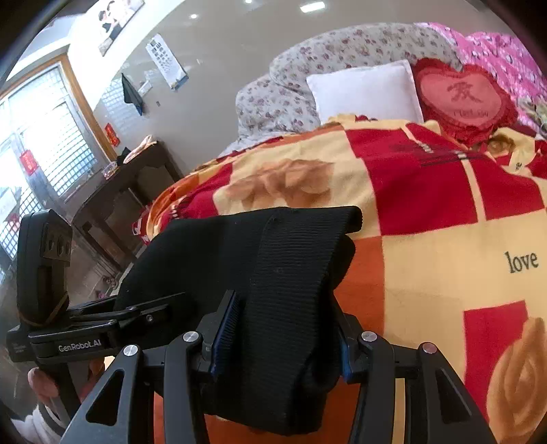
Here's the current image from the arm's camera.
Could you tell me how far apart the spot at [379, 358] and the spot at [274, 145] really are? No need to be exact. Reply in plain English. Around 47 cm, point to point.
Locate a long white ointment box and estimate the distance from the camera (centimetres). This image doesn't seem to have a long white ointment box in it.
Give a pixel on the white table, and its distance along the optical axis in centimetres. I can't find the white table in this picture.
